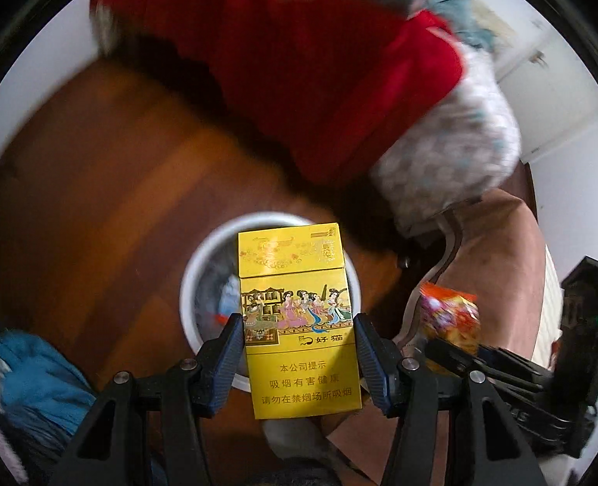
Quick one: depth of the point at [333, 428], in inches? A rough figure will do. Say it as you would aloud.
=> Twelve inches.
Find the distance between the point at [177, 330] and the camera. Use inches. A rough figure will do. Say it as you would aloud.
=> Nineteen inches.
Give the depth of the point at [445, 221] relative to the camera. Use inches. A rough figure will do. Say it as you would aloud.
=> Twenty inches.
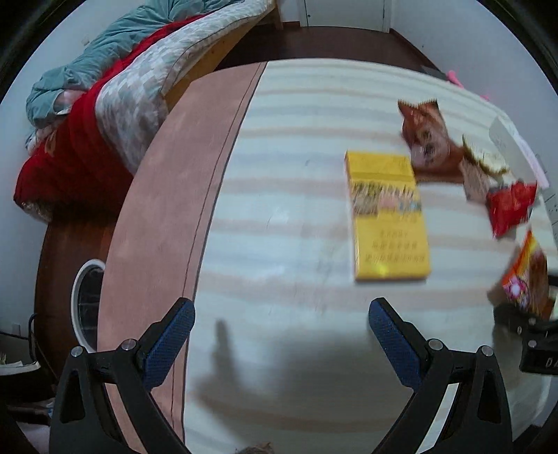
Quick one: depth of the point at [453, 173], in inches? A rough figure will do. Say it as you would aloud.
=> Six inches.
Find the distance between the point at [261, 278] and the camera. Use inches. A rough figure will do. Say it as you would aloud.
=> Six inches.
Give the depth of the point at [174, 383] relative to the camera. Use inches. A rough figure will do. Say it as you would aloud.
=> Five inches.
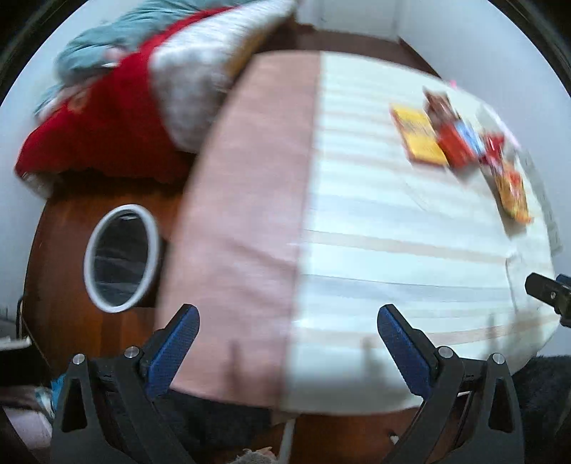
Quick one: depth of the point at [279, 112], in inches? A rough figure will do. Say it as you would aloud.
=> Ten inches.
Find the distance between the point at [404, 282] and the camera. Use inches. A rough figure will do. Say it as you would aloud.
=> Seven inches.
Give the depth of the point at [152, 79] relative to the camera. Use inches. A rough figure will do. Say it as you would aloud.
=> Fourteen inches.
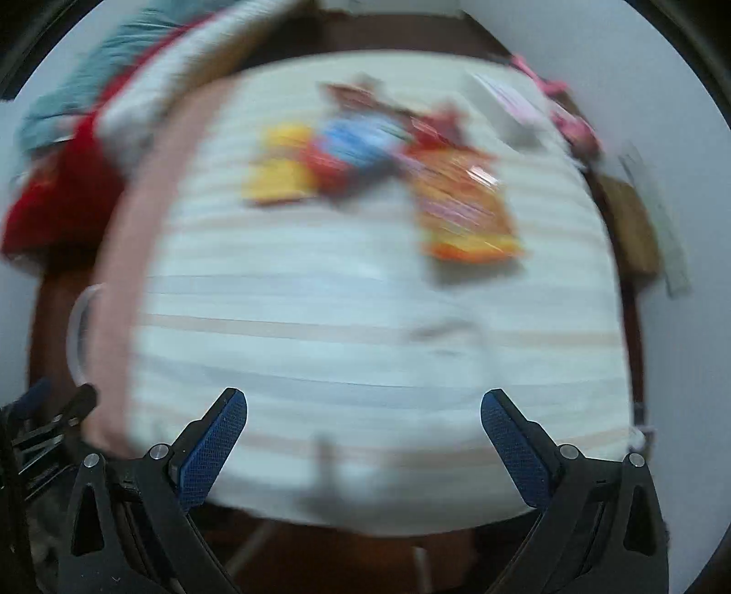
Quick one: depth of the point at [282, 192], in inches? A rough figure will do. Say it as you would aloud.
=> Nine inches.
Find the distance between the point at [339, 326] and the camera. Use inches. A rough figure will do. Say it as you would aloud.
=> Eight inches.
Give the depth of the point at [467, 234] relative to the camera. Use inches. A rough figure will do. Say it as you would aloud.
=> Seven inches.
